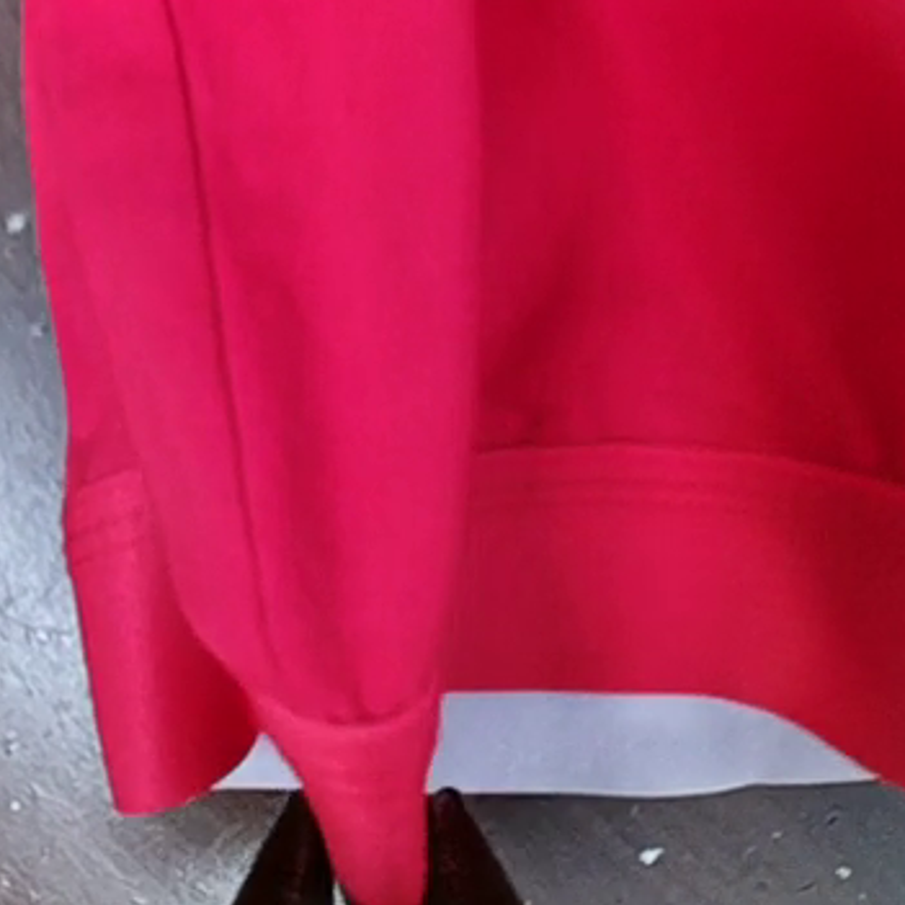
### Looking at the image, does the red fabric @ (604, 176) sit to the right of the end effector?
yes

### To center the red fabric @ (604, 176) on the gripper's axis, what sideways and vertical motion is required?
29 mm right / 66 mm up.

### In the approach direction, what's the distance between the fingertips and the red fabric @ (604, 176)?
Roughly 43 mm.

